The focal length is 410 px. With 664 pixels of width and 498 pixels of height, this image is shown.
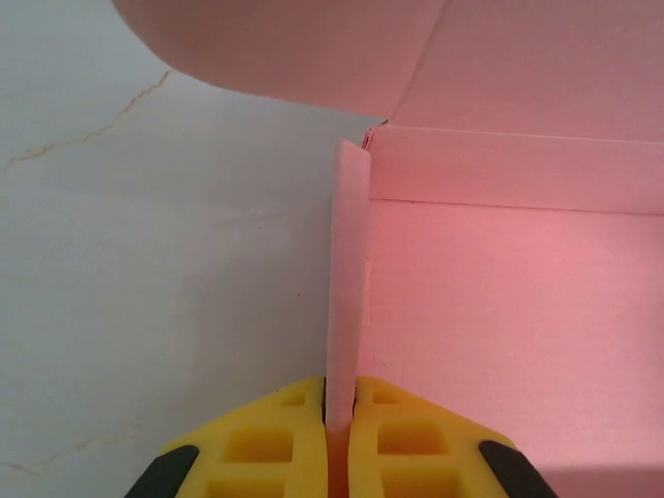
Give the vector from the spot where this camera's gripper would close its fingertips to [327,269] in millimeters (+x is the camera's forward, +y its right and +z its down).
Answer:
(19, -3, -29)

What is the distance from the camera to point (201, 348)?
103 millimetres

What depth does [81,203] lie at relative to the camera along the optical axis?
101 millimetres

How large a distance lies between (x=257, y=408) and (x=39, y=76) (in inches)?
3.88

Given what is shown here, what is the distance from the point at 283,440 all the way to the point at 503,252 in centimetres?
7.8

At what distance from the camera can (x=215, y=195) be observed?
0.354 ft

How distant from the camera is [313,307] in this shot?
0.361ft

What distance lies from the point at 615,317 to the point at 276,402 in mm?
100

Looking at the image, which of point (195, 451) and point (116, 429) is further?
point (116, 429)

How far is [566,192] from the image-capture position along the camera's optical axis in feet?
0.35

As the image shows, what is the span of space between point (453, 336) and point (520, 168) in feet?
0.15

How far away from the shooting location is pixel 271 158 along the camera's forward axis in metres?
0.11

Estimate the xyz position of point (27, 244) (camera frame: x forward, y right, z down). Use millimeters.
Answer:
(98, -74, -1)

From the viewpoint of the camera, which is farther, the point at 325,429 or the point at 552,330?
the point at 552,330

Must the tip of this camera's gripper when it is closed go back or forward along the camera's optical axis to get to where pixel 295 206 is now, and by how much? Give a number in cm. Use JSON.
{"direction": "forward", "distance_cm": 1.9}

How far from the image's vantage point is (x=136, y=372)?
100 mm

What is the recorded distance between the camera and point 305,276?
0.11 meters

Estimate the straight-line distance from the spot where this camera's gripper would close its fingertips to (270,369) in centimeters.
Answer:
2.2

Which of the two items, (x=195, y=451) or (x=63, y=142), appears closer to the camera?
(x=195, y=451)

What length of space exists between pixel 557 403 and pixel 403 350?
0.04 m

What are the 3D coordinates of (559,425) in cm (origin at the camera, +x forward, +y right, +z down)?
(10.8, 6.1, 4.8)

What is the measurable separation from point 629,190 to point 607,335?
0.134 ft

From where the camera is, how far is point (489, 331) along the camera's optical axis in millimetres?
111

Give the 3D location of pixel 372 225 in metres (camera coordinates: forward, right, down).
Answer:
(0.111, 0.011, -0.006)

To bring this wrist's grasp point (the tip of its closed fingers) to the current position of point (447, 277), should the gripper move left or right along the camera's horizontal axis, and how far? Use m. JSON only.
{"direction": "right", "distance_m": 0.030}
